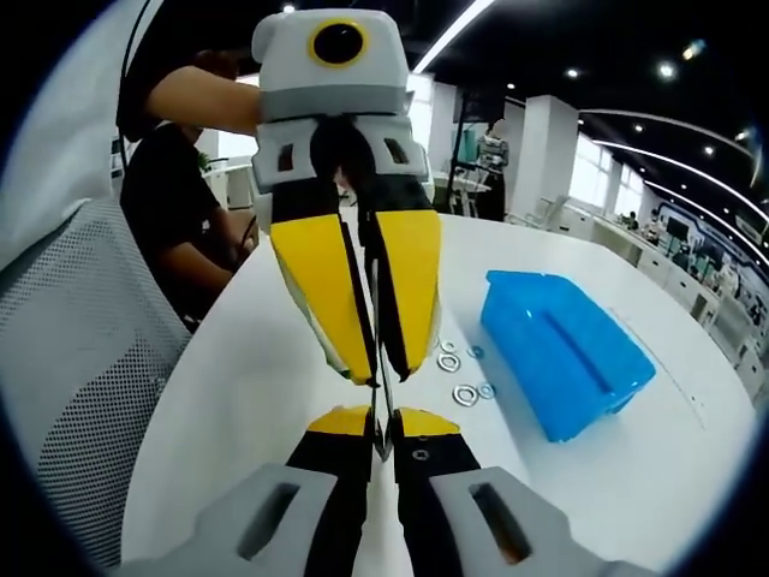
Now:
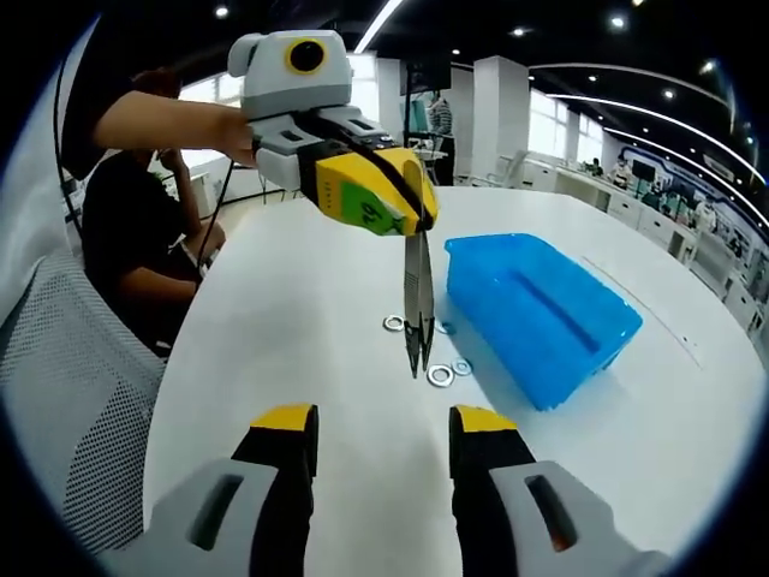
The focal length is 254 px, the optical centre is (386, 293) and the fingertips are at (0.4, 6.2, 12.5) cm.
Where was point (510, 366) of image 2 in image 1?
[530, 395]
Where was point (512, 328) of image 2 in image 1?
[539, 360]
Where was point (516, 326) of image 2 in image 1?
[543, 358]
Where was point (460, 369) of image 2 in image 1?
[484, 392]
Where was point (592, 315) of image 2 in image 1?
[611, 361]
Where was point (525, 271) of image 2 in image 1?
[555, 311]
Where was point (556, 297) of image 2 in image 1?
[580, 340]
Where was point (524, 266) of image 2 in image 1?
[555, 306]
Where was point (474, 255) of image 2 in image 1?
[511, 289]
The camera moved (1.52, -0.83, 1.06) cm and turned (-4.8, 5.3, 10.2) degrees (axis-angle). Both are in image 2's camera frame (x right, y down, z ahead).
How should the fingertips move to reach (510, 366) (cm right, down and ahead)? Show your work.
Same point in image 1: (530, 395)
Lens distortion: too large to triangulate
Depth by eye: about 16.6 cm
Right of the camera: about 9.1 cm
Down from the camera: about 5.4 cm
From the fingertips = (right, down, depth) - fingertips = (9.1, 5.4, 16.6) - (0.4, 6.2, 12.5) = (8.7, -0.8, 4.1) cm
Is that point where the fingertips would close? no
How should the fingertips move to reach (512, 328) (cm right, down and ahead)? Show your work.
Same point in image 1: (539, 360)
Lens distortion: too large to triangulate
Depth by eye: about 16.0 cm
Right of the camera: about 8.8 cm
Down from the camera: about 2.5 cm
From the fingertips = (right, down, depth) - fingertips = (8.8, 2.5, 16.0) - (0.4, 6.2, 12.5) = (8.4, -3.7, 3.5) cm
Is that point where the fingertips would close? no
